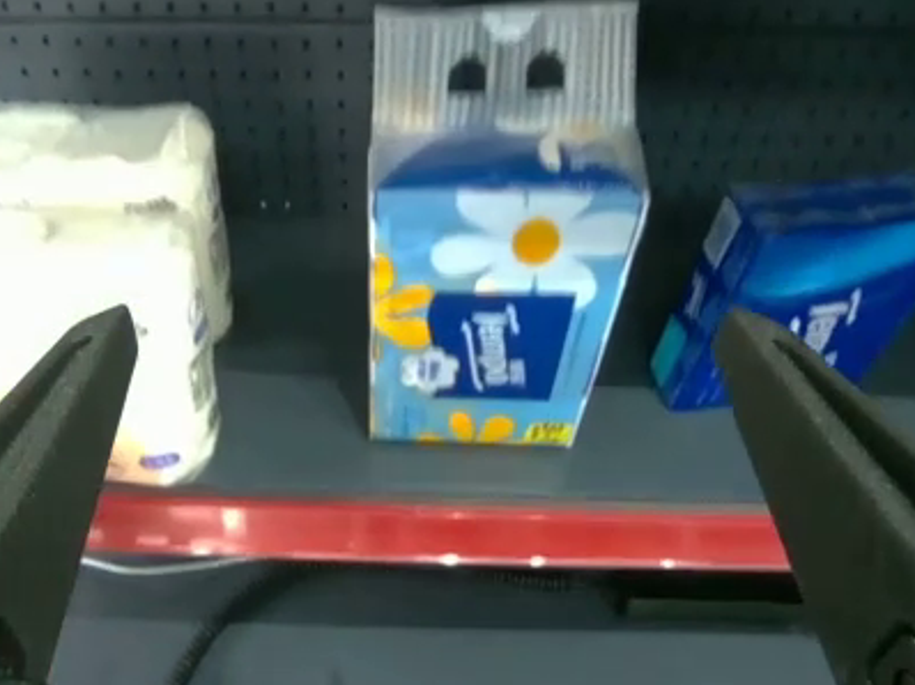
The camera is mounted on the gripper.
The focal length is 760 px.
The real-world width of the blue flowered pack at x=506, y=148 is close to 5.1 inches.
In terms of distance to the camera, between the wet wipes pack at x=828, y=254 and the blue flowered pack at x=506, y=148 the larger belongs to the wet wipes pack.
